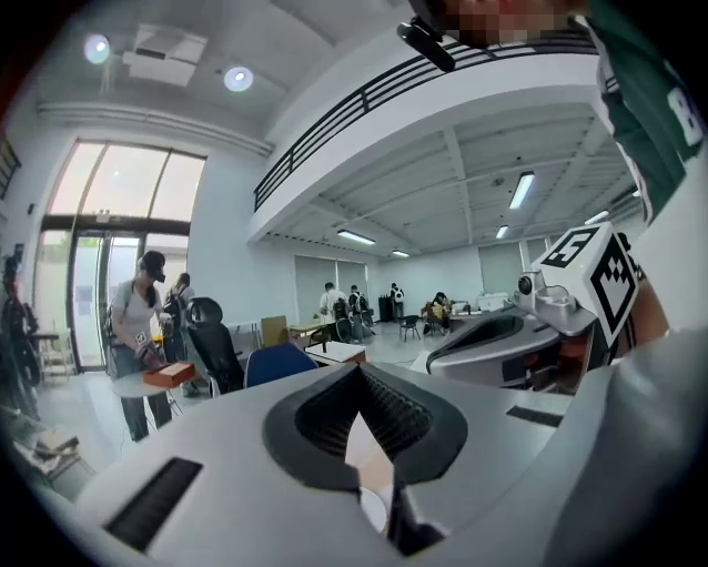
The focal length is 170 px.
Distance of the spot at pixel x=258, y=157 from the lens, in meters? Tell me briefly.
Approximately 3.24 m.
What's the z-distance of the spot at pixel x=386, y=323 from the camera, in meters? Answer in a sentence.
That's 5.71 m.
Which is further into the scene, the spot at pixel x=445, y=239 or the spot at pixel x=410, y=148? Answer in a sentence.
The spot at pixel x=445, y=239 is the farther one.
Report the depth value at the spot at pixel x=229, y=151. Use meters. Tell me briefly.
Depth: 2.69 m.
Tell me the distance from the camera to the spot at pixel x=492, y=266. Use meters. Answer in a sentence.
It's about 4.56 m away.
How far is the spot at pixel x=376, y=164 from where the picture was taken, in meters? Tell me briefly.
1.75 m or so.
